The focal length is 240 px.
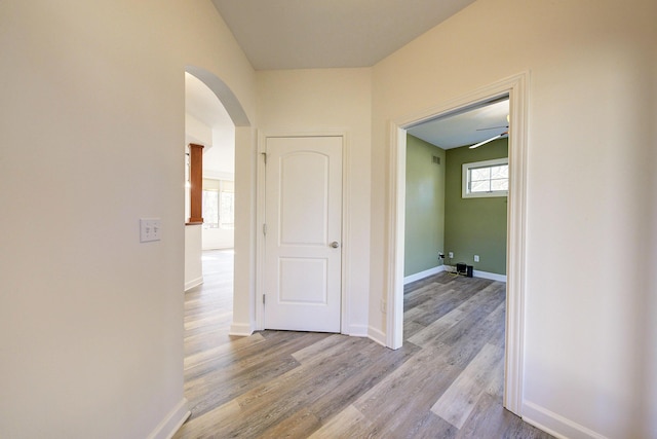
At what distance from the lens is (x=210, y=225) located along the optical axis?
327 inches

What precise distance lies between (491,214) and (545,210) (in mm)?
3642

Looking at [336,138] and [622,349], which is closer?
[622,349]

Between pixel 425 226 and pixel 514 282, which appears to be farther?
pixel 425 226

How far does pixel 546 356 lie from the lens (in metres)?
1.34

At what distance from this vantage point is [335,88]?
7.80ft

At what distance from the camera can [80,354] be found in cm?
89

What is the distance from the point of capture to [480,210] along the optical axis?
461cm

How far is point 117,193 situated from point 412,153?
4.24 m

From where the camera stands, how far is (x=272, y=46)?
6.82ft

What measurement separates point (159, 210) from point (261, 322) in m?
1.63

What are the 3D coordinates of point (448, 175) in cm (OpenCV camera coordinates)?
(251, -93, 508)

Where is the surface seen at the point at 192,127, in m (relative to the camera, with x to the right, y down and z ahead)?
(-2.06, -1.38, 3.66)

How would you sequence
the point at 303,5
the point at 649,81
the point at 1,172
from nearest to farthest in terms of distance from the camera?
1. the point at 1,172
2. the point at 649,81
3. the point at 303,5

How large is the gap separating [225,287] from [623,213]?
4278 mm

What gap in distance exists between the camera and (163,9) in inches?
48.3

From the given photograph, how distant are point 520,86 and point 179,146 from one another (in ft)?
6.51

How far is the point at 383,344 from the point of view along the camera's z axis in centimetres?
220

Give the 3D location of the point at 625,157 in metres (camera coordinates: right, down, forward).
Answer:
(1.38, -0.29, 1.12)

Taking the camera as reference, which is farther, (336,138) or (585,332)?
(336,138)

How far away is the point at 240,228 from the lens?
2.35 m

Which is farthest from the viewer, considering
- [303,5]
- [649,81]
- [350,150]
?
[350,150]

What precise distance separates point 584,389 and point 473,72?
1923 mm
